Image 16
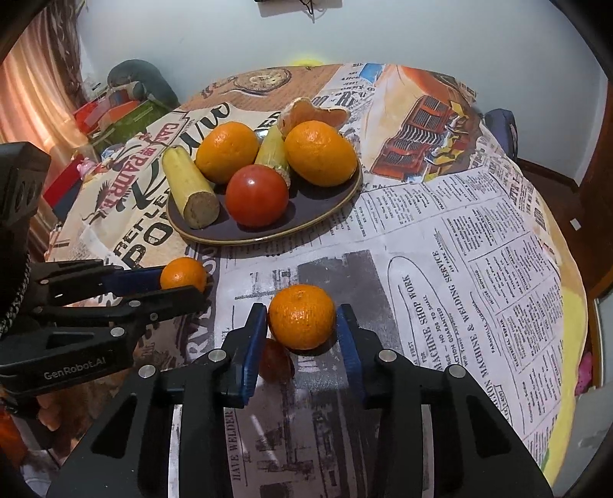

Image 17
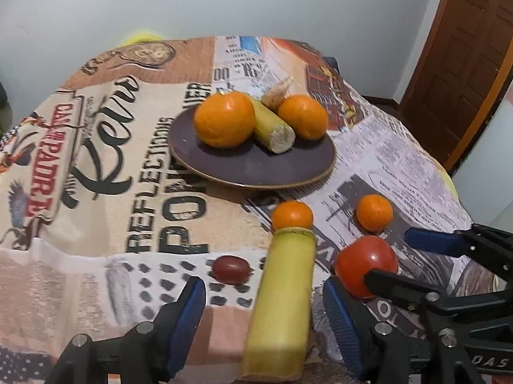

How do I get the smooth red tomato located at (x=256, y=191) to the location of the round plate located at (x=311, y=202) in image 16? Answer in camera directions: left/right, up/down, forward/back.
4 centimeters right, 0 centimeters down, 4 centimeters forward
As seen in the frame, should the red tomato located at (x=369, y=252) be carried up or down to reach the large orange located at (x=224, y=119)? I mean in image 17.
Up
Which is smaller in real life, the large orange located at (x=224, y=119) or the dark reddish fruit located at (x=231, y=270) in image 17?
The dark reddish fruit
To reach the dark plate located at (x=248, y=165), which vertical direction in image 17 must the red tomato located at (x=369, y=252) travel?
Up
